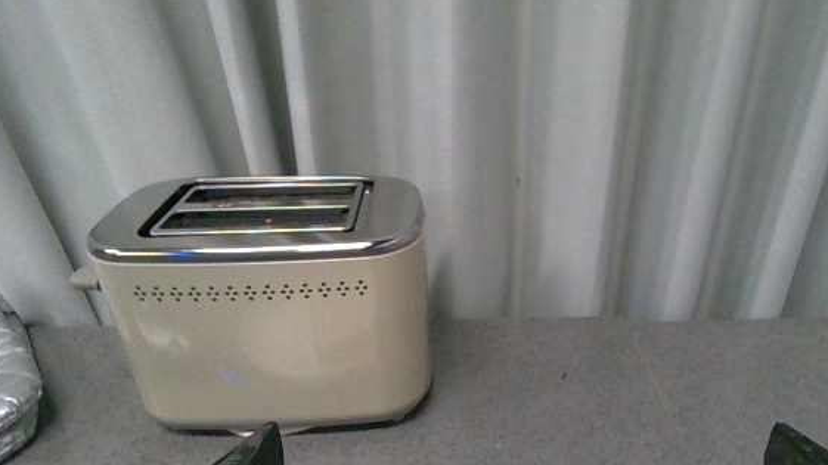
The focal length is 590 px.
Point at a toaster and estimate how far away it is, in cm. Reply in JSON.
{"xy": [267, 295], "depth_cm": 42.9}
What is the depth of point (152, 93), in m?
0.534
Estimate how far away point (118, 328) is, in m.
0.451
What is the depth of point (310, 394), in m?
0.481
